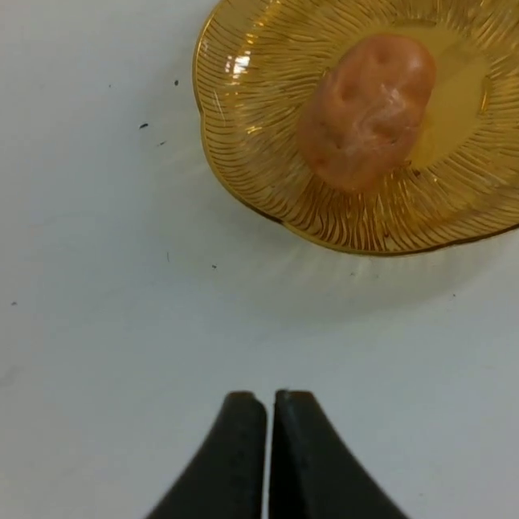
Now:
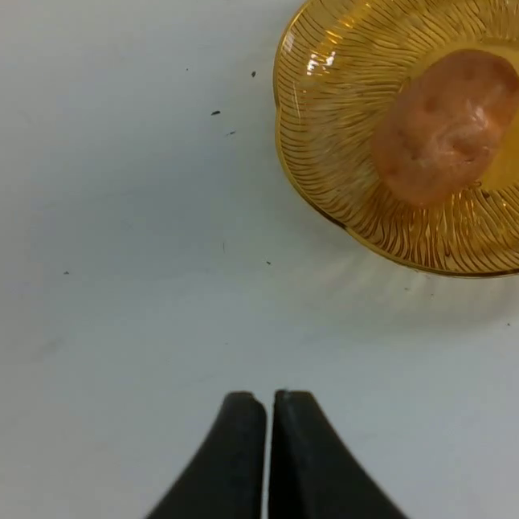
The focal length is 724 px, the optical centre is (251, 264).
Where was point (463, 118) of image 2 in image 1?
[380, 102]
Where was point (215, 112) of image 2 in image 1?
[143, 126]
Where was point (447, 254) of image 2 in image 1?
[385, 235]
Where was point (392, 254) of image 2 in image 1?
[331, 242]
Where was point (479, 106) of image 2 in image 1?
[394, 88]
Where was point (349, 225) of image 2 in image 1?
[286, 220]
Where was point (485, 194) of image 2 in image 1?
[416, 172]
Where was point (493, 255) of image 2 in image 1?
[430, 231]
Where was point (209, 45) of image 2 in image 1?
[128, 60]
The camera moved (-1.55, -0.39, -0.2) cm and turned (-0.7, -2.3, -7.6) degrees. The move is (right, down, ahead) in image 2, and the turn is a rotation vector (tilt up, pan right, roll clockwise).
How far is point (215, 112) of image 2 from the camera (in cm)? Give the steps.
Same point in image 1: (143, 126)
Lens distortion: small
Corrected for the turn = (143, 126) rotated by (0.7, 2.3, 7.6) degrees = (192, 106)
Parallax in x = 192 - 215 = -23 px
Pixels from centre = 192 - 251 = -59 px
Depth = (focal length * move right - pixels from centre * move ahead) / parallax = (724 * (-1.55) - (-59) * (-0.2)) / (-23) = (-1122.2 - 11.8) / (-23) = -1134 / (-23) = 49.3 cm
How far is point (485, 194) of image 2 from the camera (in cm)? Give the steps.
Same point in image 1: (416, 172)
Lens distortion: small
Corrected for the turn = (416, 172) rotated by (0.7, 2.3, 7.6) degrees = (459, 187)
Parallax in x = 459 - 485 = -26 px
Pixels from centre = 459 - 251 = 208 px
Depth = (focal length * move right - pixels from centre * move ahead) / parallax = (724 * (-1.55) - 208 * (-0.2)) / (-26) = (-1122.2 - (-41.6)) / (-26) = -1080.6 / (-26) = 41.6 cm
